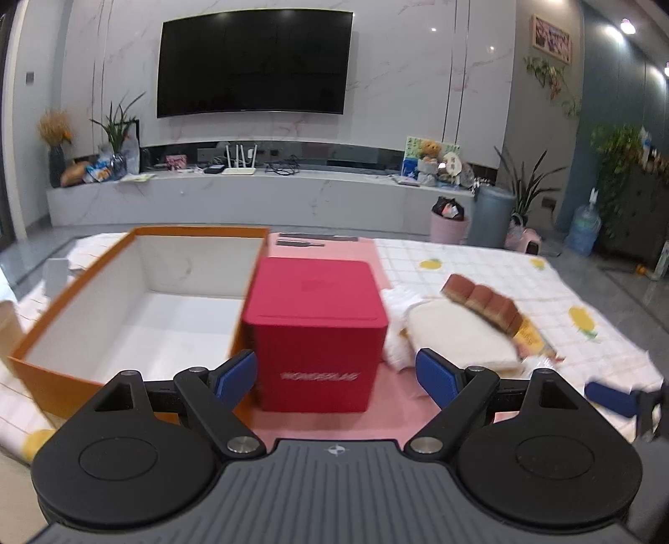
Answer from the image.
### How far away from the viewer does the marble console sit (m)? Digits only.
1.75

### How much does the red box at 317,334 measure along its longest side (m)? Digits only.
0.16

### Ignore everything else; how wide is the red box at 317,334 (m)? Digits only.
0.11

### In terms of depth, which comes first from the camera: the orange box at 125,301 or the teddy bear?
orange box

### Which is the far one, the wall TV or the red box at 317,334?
wall TV

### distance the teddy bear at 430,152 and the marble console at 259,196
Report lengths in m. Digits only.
1.11

